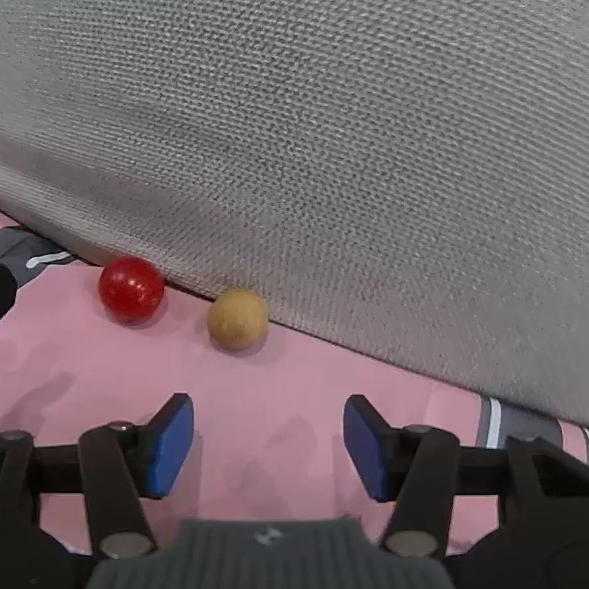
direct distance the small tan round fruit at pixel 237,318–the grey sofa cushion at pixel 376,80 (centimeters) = 11
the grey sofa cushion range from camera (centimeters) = 13
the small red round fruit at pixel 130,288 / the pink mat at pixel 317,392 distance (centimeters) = 9
